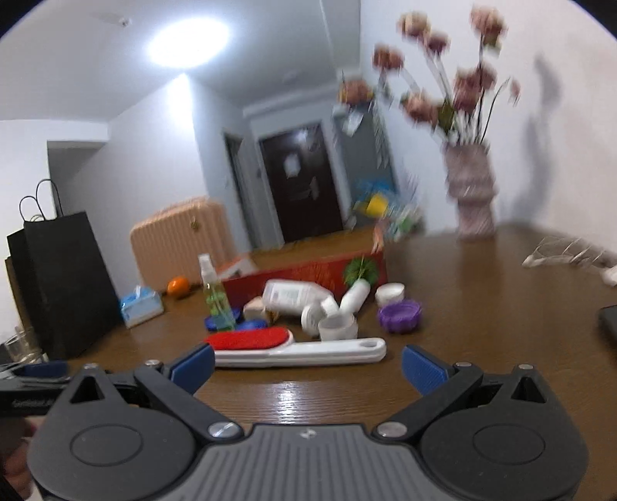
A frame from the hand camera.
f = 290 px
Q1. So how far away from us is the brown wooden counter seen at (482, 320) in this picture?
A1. 28.9cm

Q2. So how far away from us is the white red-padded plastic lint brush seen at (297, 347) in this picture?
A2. 30.6cm

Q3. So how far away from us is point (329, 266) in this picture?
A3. 43.2cm

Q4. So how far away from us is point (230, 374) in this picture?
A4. 31.7cm

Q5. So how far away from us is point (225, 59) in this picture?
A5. 241.7cm

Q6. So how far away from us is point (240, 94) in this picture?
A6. 356.4cm

